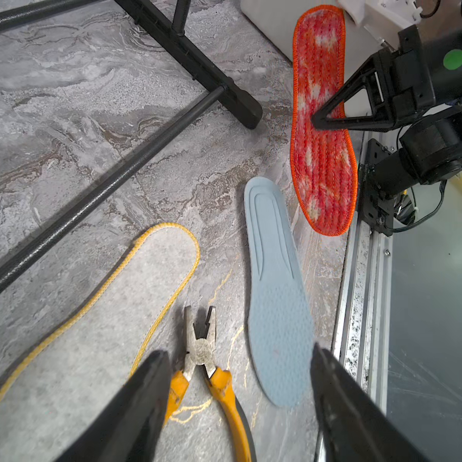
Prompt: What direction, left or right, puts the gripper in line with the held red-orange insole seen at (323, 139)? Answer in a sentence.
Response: In this image, the held red-orange insole seen at (323, 139) sits on the gripper's right.

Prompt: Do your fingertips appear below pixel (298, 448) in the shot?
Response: Nope.

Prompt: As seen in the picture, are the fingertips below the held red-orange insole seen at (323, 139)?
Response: Yep.

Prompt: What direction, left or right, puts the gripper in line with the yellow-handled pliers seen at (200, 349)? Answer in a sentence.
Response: In this image, the yellow-handled pliers seen at (200, 349) sits on the gripper's left.

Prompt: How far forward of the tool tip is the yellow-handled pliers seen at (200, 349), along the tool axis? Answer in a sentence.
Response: In the gripper's forward direction, the gap from the tips to the yellow-handled pliers seen at (200, 349) measures 0.094 m.

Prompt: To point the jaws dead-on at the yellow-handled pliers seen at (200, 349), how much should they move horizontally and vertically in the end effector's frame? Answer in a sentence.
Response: The in-plane displacement from the gripper axis to the yellow-handled pliers seen at (200, 349) amounts to 0.038 m left and 0.113 m down.

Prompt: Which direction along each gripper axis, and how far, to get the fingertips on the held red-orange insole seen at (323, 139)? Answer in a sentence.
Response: In the end effector's own frame, reaching the held red-orange insole seen at (323, 139) takes a move of 0.089 m right, 0.032 m up and 0.229 m forward.

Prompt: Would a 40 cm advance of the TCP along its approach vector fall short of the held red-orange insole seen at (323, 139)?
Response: nope

